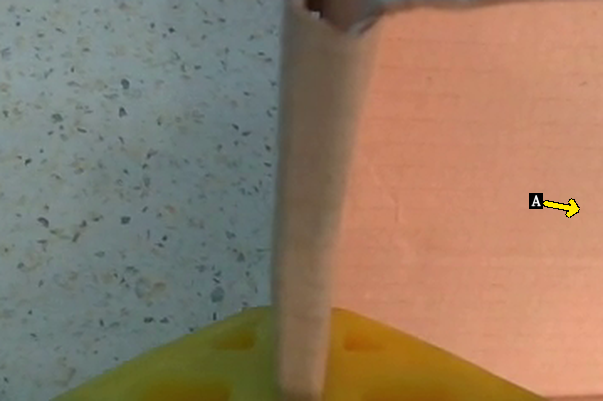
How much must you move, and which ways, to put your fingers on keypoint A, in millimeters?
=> Roughly 45 mm right, 9 mm up and 20 mm forward.
